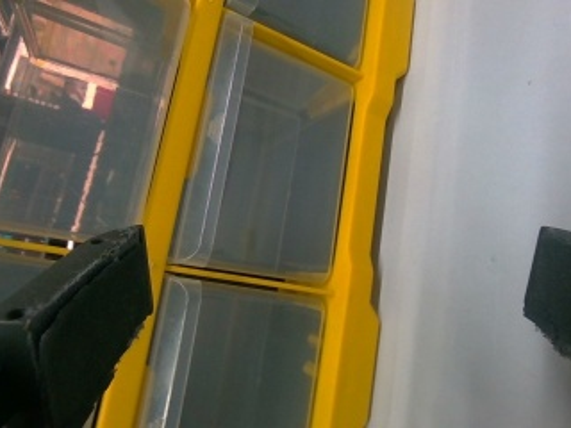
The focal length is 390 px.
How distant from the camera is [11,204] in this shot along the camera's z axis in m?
0.143

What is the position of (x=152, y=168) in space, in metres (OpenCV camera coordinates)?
(-0.054, -0.019, 0.160)

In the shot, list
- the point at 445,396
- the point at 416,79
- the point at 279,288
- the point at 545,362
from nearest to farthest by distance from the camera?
1. the point at 545,362
2. the point at 445,396
3. the point at 279,288
4. the point at 416,79

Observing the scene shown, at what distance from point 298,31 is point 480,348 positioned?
0.172 m

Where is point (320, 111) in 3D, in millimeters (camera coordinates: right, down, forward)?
(19, -55, 207)

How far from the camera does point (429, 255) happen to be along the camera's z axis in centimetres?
17.8

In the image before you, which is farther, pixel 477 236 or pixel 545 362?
pixel 477 236

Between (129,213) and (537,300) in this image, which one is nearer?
(537,300)

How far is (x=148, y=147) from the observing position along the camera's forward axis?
0.528ft

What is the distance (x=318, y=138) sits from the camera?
0.205 metres

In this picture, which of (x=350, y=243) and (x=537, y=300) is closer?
(x=537, y=300)

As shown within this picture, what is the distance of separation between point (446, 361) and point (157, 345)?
0.117m

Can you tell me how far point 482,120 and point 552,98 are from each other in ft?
0.097

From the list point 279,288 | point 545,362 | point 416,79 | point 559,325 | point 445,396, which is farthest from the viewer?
point 416,79

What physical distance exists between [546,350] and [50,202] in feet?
0.599

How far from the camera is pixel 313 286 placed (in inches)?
7.56

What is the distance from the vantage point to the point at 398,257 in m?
0.195

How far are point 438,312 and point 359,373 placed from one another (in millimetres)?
50

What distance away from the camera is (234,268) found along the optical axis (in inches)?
6.90

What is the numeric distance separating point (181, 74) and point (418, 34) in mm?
137

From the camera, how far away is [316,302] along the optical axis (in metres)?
0.194

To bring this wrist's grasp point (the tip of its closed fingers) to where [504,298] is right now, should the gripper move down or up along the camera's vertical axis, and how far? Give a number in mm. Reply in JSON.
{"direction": "down", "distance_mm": 24}

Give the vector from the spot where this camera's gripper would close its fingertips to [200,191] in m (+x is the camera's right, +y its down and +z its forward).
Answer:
(-0.050, -0.017, 0.051)

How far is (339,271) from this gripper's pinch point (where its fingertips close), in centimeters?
8.6

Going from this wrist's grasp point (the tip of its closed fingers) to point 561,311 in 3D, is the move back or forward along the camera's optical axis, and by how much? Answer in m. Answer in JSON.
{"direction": "back", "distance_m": 0.034}

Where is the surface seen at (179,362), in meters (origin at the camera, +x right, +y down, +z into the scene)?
(-0.041, 0.058, 0.153)

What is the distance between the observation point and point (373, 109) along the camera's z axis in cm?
20.8
